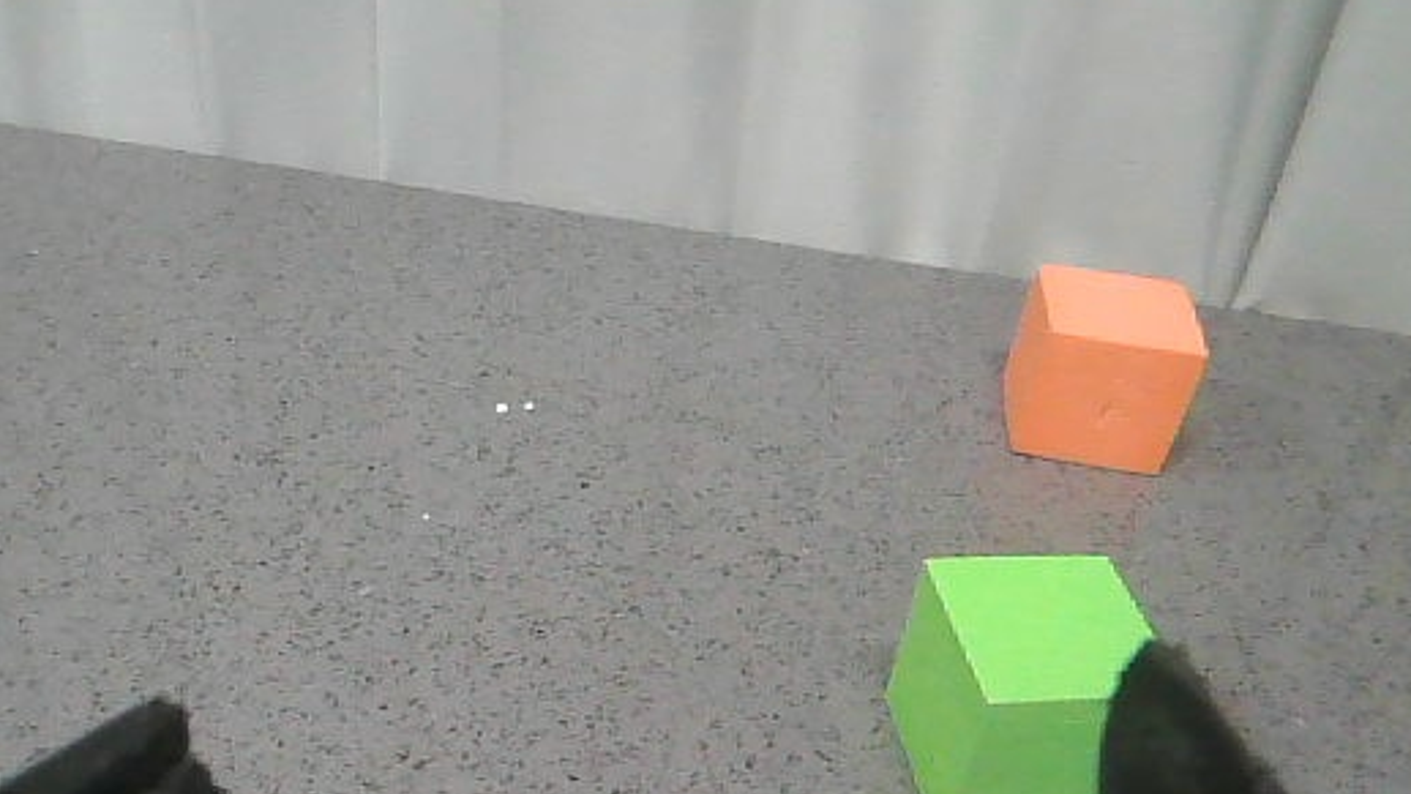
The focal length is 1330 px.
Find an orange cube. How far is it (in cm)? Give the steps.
Position in the image: (1109, 356)
Opposite edges: (1090, 462), (1121, 273)
Size in the image = √((1121 − 1090)² + (462 − 273)²) = 192 px
True size ≈ 8.1 cm
Depth = focal length × true size / size in the image = 1330 × 8.1 / 192 = 56.1 cm
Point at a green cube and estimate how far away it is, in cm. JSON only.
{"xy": [1016, 645], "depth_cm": 38.3}
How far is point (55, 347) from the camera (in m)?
0.553
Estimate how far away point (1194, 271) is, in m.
0.684
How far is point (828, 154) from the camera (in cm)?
66.9
